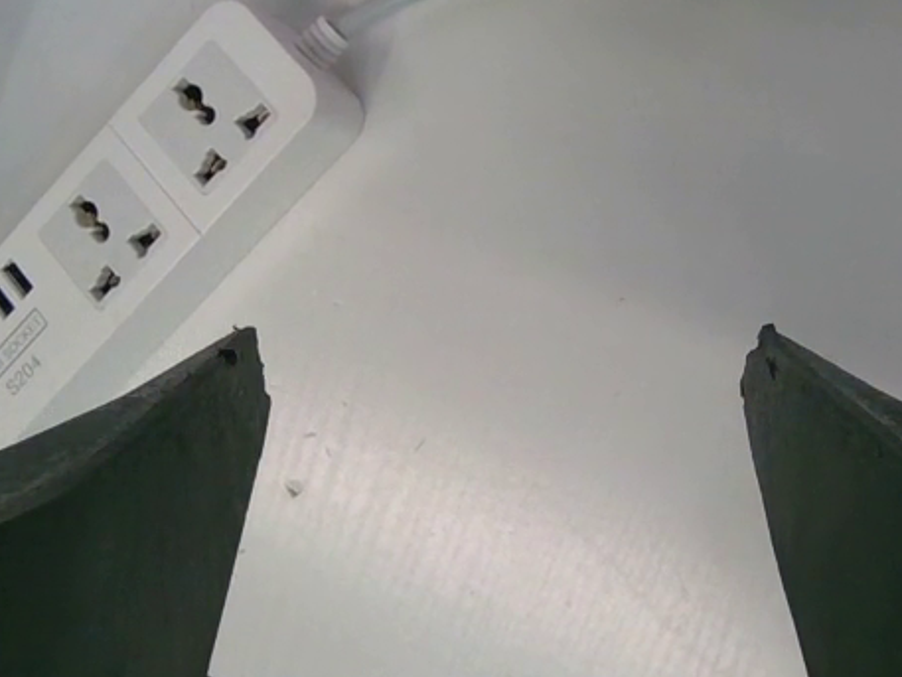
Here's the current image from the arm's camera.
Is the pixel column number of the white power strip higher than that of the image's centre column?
no
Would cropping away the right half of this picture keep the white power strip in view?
yes
